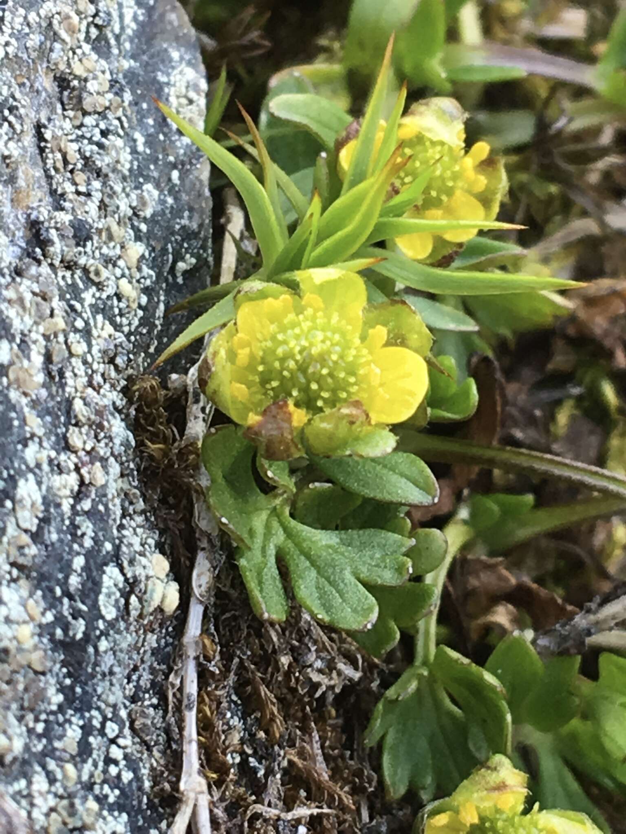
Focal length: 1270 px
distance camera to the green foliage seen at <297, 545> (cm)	5.7
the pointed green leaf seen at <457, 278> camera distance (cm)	5.8
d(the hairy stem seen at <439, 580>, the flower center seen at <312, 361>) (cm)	1.7
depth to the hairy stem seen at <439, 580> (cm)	6.5
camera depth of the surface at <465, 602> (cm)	6.8
